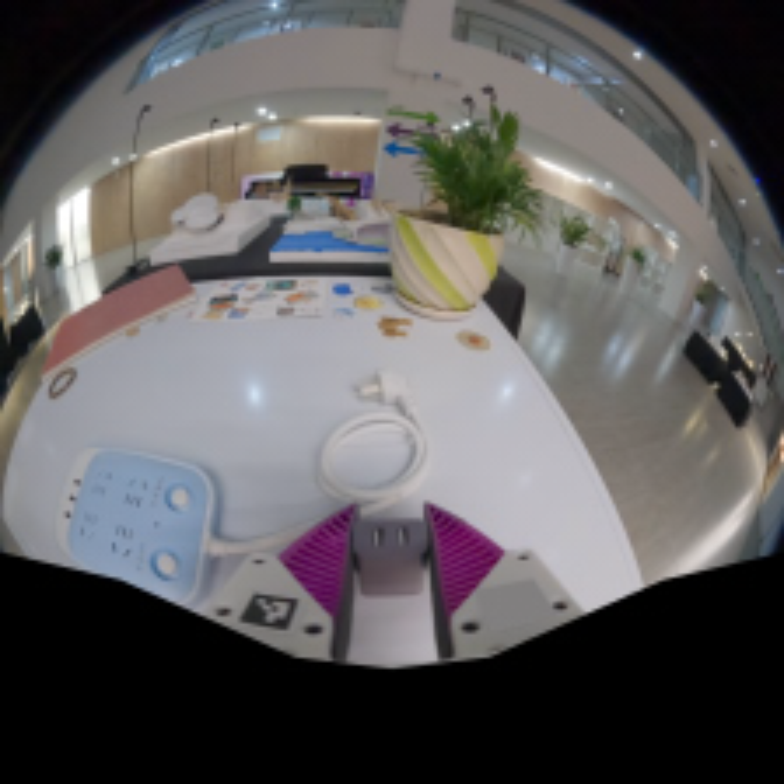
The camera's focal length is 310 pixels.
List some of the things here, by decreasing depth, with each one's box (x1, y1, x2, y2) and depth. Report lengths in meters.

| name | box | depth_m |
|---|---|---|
| potted green plant | [623, 245, 648, 290] | 4.469 |
| potted green plant | [556, 217, 592, 273] | 3.895 |
| sticker sheet | [326, 276, 396, 318] | 0.484 |
| sticker sheet | [189, 280, 326, 322] | 0.454 |
| round wooden coaster | [458, 329, 490, 350] | 0.436 |
| potted green plant | [392, 88, 542, 318] | 0.368 |

